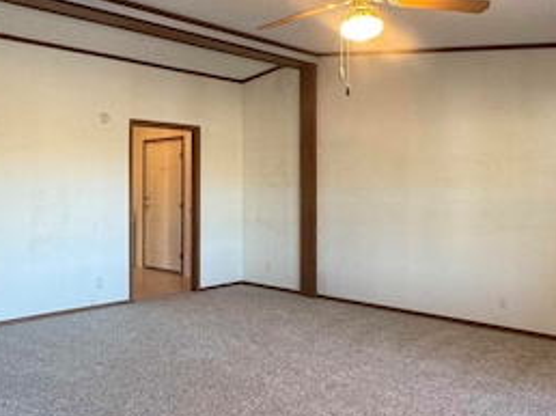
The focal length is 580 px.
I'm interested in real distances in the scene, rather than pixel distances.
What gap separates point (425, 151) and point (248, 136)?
2.52 metres

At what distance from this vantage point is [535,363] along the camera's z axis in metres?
4.52

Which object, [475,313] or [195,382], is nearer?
[195,382]

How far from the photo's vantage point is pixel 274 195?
7.22 meters

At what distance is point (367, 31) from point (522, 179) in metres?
2.82

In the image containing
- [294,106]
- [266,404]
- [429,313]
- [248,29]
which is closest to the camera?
[266,404]

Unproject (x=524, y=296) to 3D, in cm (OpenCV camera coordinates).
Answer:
(214, 76, 526)

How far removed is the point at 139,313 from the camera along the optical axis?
582cm

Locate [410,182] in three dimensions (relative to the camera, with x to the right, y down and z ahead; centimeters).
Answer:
(131, -27, 590)

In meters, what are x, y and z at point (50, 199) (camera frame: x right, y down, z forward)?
(-2.24, -0.09, 5.60)

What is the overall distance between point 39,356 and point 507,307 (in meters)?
3.98

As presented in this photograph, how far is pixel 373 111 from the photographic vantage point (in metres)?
6.13

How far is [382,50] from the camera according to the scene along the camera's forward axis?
577cm

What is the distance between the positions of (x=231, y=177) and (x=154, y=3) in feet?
11.7

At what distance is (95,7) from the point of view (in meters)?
4.01

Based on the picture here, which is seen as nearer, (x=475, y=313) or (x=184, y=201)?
(x=475, y=313)

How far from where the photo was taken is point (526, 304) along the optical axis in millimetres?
5250

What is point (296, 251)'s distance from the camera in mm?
6929

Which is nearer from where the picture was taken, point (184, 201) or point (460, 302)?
point (460, 302)

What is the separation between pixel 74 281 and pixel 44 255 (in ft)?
1.42

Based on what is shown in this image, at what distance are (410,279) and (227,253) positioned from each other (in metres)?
2.47

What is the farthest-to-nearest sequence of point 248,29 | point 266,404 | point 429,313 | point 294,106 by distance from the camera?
point 294,106, point 429,313, point 248,29, point 266,404

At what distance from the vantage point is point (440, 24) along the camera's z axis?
4.57 meters
